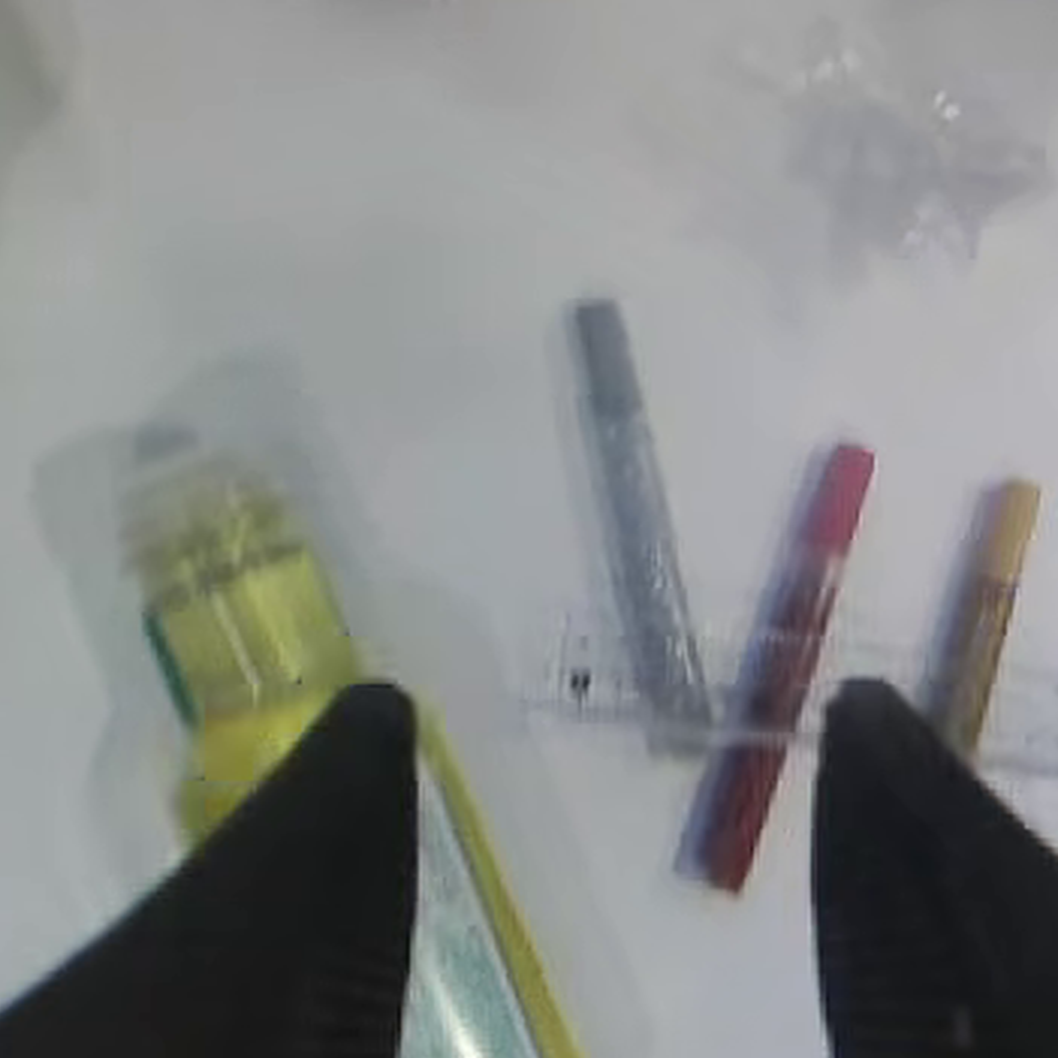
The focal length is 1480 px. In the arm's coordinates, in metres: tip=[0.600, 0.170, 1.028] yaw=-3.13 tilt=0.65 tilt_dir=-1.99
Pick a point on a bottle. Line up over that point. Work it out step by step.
Bottle: pixel (245, 628)
Spot straight below the gripper: (286, 736)
Offset right in the image ≈ -0.015 m
Offset up in the image ≈ 0.023 m
Image right, in the arm's axes = (cos(yaw), sin(yaw)) = (cos(-3.13), sin(-3.13)) = (-1.000, -0.012)
Image up, in the arm's axes = (-sin(yaw), cos(yaw)) = (0.012, -1.000)
Move = offset right · image right + offset up · image up = -0.015 · (-1.000, -0.012) + 0.023 · (0.012, -1.000) = (0.015, -0.023) m
Goal = tip + move = (0.600, 0.170) + (0.015, -0.023) = (0.615, 0.147) m
Distance to move = √(0.015² + (-0.023)²) = 0.027 m
Lined up before the move (within 0.02 m)? 0.027 ≥ 0.02, so no
